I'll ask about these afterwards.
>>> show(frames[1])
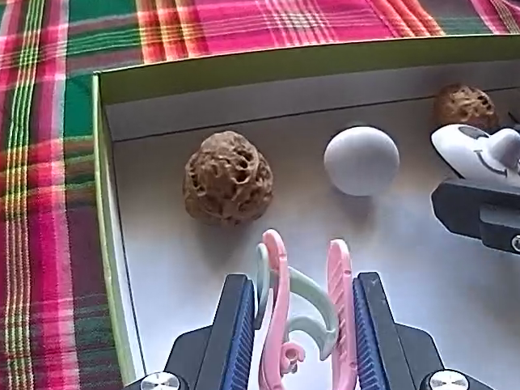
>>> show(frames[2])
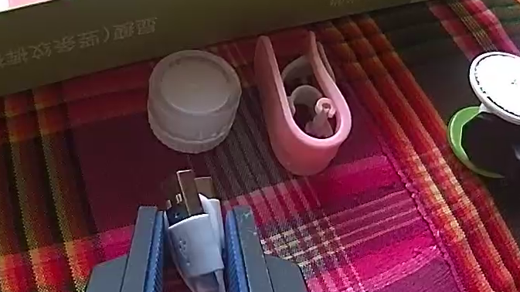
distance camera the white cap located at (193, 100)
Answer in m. 0.137 m.
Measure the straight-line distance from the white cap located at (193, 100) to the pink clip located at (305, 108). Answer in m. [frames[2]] 0.037 m.
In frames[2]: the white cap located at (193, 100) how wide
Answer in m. 0.027 m.
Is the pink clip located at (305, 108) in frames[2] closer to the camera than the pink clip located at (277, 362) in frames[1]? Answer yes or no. No.
